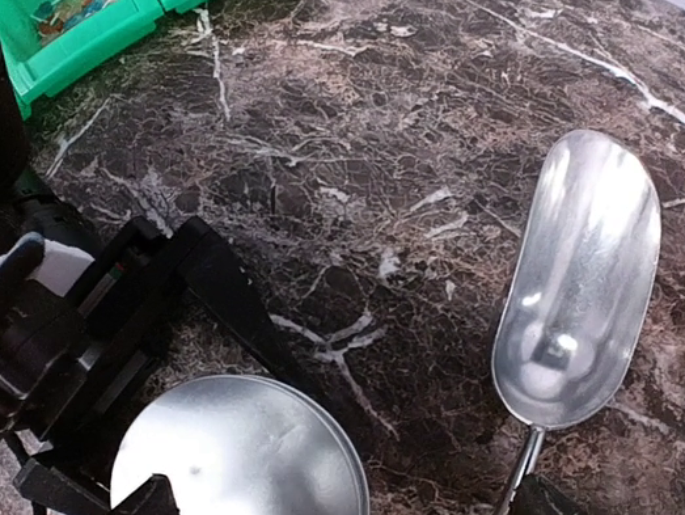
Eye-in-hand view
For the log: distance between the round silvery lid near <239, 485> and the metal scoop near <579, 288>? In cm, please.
about 14 centimetres
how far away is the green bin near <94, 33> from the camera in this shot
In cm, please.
about 26 centimetres
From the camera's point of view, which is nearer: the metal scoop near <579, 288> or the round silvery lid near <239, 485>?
the round silvery lid
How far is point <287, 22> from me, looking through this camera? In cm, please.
about 28 centimetres
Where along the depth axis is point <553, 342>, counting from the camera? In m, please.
about 0.17 metres
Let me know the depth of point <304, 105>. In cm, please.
about 25 centimetres
